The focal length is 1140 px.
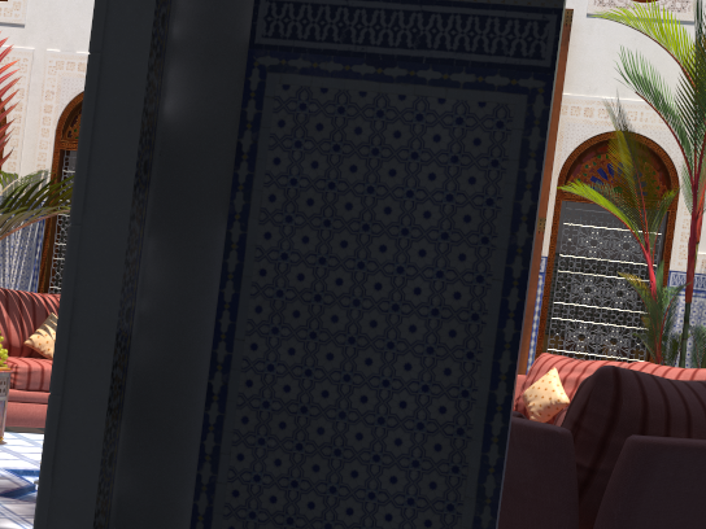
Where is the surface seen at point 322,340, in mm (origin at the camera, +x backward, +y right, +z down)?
(-1741, -47, 117)

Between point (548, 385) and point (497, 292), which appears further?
point (548, 385)

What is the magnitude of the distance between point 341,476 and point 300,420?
0.35 ft

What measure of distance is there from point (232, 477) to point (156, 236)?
40cm

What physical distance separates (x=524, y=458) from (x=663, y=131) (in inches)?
169

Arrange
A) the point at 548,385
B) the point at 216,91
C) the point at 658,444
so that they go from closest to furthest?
the point at 216,91, the point at 658,444, the point at 548,385

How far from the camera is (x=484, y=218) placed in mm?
1715

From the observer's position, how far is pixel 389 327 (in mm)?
1725

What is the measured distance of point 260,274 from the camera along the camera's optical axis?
1765 millimetres

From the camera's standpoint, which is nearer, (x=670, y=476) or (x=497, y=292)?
(x=497, y=292)

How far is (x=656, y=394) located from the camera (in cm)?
234

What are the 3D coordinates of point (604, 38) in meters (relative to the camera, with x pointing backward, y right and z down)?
(-6.31, 1.36, -1.22)

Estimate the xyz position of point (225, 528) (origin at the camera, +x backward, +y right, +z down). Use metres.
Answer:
(-1.74, -0.20, 0.41)

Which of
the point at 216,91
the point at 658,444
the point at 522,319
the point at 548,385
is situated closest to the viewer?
the point at 522,319

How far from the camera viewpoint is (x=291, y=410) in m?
1.74

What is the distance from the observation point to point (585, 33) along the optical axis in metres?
6.33

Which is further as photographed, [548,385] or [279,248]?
[548,385]

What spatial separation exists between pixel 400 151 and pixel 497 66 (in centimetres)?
19

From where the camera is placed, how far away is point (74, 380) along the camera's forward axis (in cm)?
150

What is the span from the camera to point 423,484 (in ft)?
5.58

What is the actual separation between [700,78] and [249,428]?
157 inches

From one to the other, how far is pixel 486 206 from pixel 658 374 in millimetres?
3377

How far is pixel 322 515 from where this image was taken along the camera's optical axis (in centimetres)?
172
